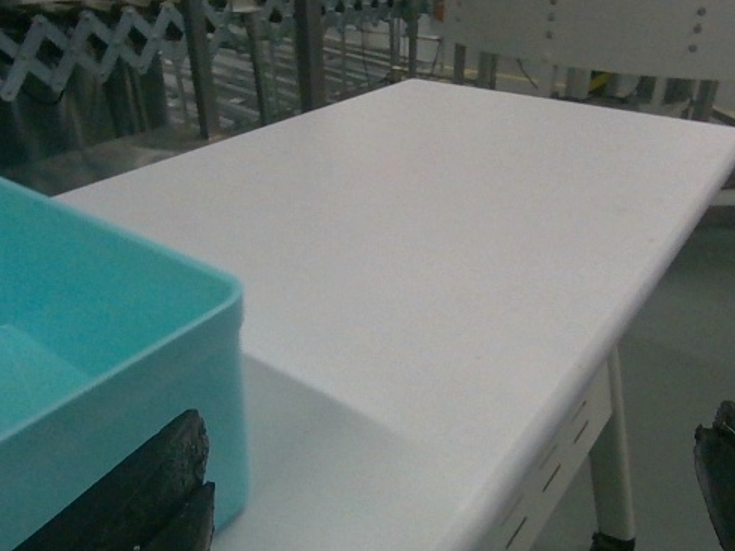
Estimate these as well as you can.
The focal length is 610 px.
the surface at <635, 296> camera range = 40.9 cm
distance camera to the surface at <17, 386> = 33.6 cm
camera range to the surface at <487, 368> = 34.2 cm
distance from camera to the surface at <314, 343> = 36.8 cm
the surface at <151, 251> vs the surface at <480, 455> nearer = the surface at <151, 251>
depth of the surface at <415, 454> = 28.8 cm
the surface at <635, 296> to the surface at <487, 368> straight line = 14.1 cm
